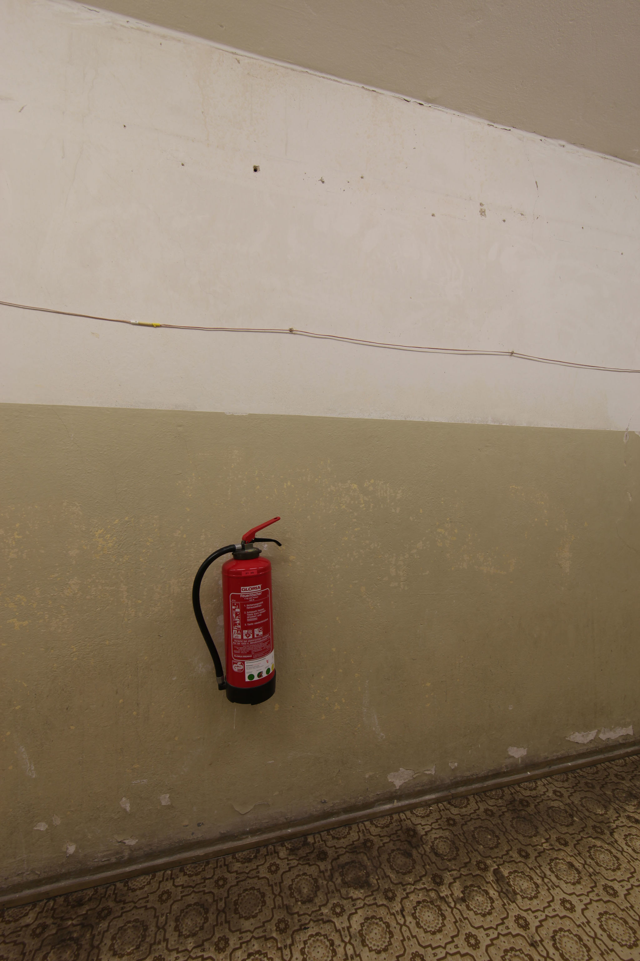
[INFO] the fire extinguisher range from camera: 4.5 ft
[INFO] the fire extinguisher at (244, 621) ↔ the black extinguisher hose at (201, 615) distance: 0.5 ft
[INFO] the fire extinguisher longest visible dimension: 1.7 ft
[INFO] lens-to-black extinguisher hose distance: 4.7 ft
